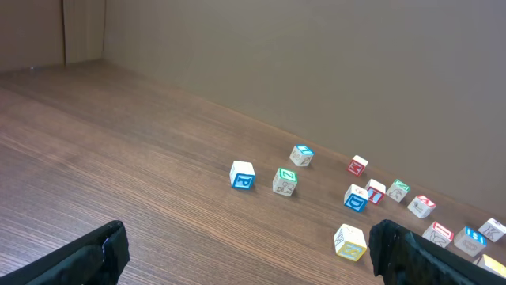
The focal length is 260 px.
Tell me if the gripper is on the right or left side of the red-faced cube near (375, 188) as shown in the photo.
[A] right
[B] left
[B] left
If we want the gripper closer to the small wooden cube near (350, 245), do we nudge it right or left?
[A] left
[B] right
[B] right
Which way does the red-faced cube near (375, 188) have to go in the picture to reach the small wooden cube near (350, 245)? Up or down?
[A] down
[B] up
[A] down
